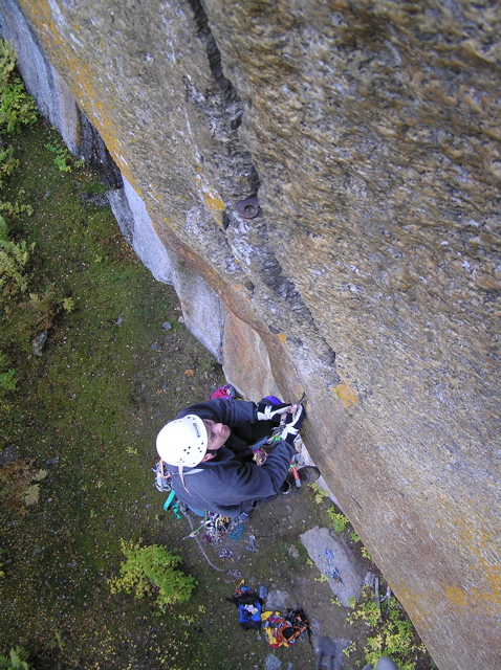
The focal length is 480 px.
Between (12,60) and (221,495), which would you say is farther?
(12,60)

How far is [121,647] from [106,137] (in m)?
6.46

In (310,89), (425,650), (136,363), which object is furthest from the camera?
(136,363)

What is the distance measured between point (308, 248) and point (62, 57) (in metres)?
2.25

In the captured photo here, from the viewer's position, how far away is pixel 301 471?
716cm

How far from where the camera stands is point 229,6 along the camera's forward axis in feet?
6.04

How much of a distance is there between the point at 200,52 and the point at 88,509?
695 cm

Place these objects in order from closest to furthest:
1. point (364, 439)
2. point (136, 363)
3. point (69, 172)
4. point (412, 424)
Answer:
point (412, 424), point (364, 439), point (136, 363), point (69, 172)

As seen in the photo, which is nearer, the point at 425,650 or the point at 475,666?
the point at 475,666

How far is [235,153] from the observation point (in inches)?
103

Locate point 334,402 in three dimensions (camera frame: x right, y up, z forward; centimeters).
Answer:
(69, -55, 395)

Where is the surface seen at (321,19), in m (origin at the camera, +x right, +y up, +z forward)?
(0.24, 1.06, 1.62)

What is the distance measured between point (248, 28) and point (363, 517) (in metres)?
4.33

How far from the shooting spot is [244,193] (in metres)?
2.84

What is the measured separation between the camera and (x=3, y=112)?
34.6ft

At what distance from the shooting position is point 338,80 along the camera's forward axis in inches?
70.0

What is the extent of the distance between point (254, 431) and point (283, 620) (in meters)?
3.14

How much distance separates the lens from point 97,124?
370cm

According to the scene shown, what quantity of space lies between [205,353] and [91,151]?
5.04 metres

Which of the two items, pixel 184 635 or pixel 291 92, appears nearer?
pixel 291 92

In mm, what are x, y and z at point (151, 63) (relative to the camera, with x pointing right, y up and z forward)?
(-535, 1469, 2602)

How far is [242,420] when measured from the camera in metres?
5.27

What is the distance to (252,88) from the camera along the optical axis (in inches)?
84.3
